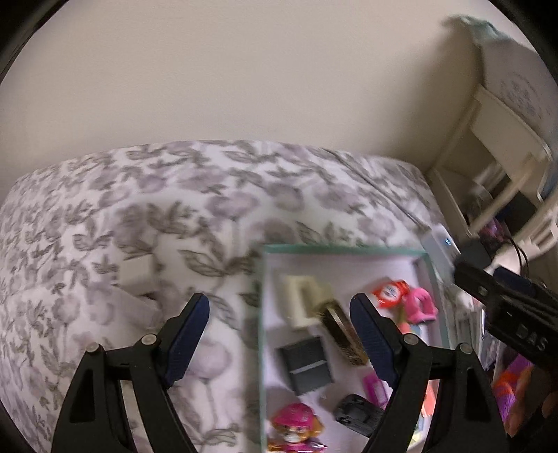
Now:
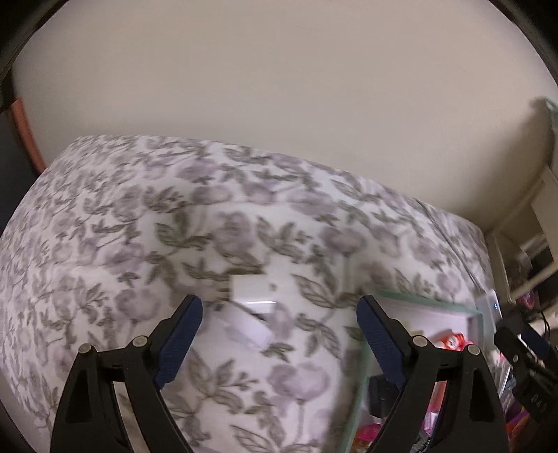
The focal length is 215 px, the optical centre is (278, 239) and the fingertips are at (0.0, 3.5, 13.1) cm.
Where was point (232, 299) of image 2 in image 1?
[121, 284]
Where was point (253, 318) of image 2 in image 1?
[142, 299]
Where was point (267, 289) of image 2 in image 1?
[152, 269]
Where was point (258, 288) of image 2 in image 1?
[142, 269]
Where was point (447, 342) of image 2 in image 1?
[381, 293]
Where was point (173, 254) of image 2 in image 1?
[85, 257]
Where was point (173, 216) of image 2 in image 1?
[85, 225]
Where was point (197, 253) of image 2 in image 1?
[102, 251]
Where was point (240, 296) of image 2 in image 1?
[126, 280]
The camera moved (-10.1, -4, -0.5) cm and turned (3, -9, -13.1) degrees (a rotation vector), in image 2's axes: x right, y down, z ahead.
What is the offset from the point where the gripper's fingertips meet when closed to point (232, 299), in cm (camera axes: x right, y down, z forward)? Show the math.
Match in image 1: (121, 284)
Lens distortion: too large to triangulate
Estimated depth ~ 20.4 cm
Right of the camera ~ -4.5 cm
Down from the camera ~ 5.9 cm
Offset = (right, down, depth) - fingertips = (-4.5, 5.9, 20.4) - (0.0, 3.5, 13.1) = (-4.5, 2.4, 7.3) cm
Between the fingers? no
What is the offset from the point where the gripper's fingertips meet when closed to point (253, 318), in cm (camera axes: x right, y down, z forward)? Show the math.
Match in image 1: (142, 299)
Lens distortion: too large to triangulate
Estimated depth ~ 18.7 cm
Right of the camera ~ -2.3 cm
Down from the camera ~ 7.2 cm
Offset = (right, down, depth) - fingertips = (-2.3, 7.2, 18.7) - (0.0, 3.5, 13.1) = (-2.3, 3.7, 5.6) cm
Between the fingers? no
